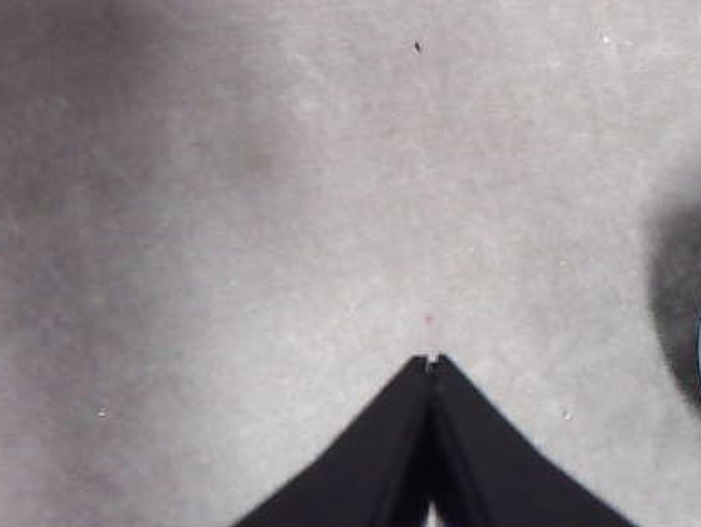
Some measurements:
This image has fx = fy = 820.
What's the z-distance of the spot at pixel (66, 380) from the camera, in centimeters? 28.6 cm.
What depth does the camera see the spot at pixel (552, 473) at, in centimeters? 9.2 cm.
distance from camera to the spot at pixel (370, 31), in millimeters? 326 mm.
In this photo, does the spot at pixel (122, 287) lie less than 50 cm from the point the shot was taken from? Yes.
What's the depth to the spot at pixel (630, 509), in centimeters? 33.1 cm.
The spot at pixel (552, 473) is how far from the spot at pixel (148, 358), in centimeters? 22.0 cm.
